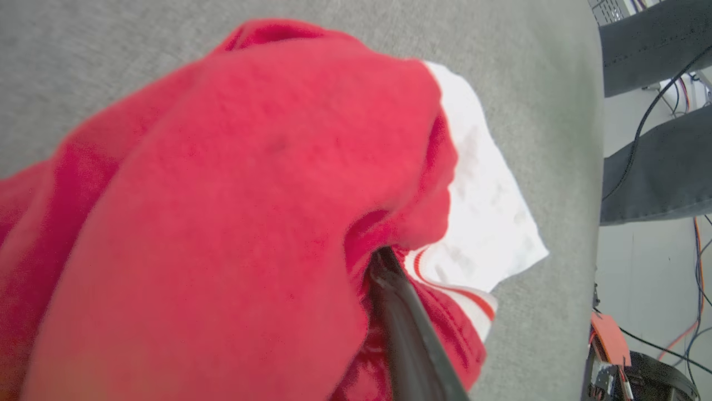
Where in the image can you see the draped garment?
(251, 166)

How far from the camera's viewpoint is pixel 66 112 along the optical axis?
3.23 inches

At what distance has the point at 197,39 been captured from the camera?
0.099 metres

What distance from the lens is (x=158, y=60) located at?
0.306 ft

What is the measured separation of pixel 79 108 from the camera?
0.274ft

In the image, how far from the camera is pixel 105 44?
8.9 centimetres
